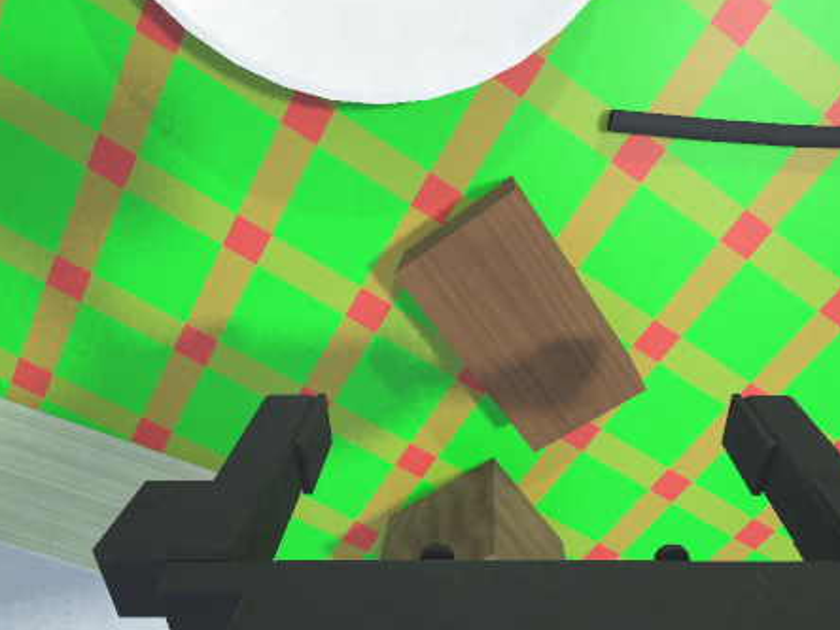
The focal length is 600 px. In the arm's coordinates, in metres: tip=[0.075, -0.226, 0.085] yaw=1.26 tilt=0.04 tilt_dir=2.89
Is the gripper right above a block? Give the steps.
Block: pixel (519, 316)
Where the gripper would land: (516, 317)
Offset right in the image ≈ 0.001 m
Offset up in the image ≈ 0.000 m
Image right, in the arm's axes = (cos(yaw), sin(yaw)) = (cos(1.26), sin(1.26)) = (0.306, 0.952)
Image up, in the arm's axes = (-sin(yaw), cos(yaw)) = (-0.952, 0.306)
Move = offset right × image right + offset up × image up = 0.001 × (0.306, 0.952) + 0.000 × (-0.952, 0.306) = (0.000, 0.001) m
New position = tip + move = (0.075, -0.226) + (0.000, 0.001) = (0.075, -0.225) m
Distance to move = √(0.000² + 0.001²) = 0.001 m
Lined up (within 0.02 m)? 0.001 < 0.02, so yes
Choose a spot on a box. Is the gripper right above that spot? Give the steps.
Box: pixel (52, 629)
Where the gripper would land: (516, 317)
Offset right in the image ≈ -0.162 m
Offset up in the image ≈ -0.103 m
Image right, in the arm's axes = (cos(yaw), sin(yaw)) = (cos(1.26), sin(1.26)) = (0.306, 0.952)
Image up, in the arm's axes = (-sin(yaw), cos(yaw)) = (-0.952, 0.306)
Move = offset right × image right + offset up × image up = -0.162 × (0.306, 0.952) + (-0.103) × (-0.952, 0.306) = (0.048, -0.186) m
New position = tip + move = (0.075, -0.226) + (0.048, -0.186) = (0.123, -0.412) m
Distance to move = √(0.048² + (-0.186)²) = 0.192 m
Lined up (within 0.02 m)? 0.192 ≥ 0.02, so no
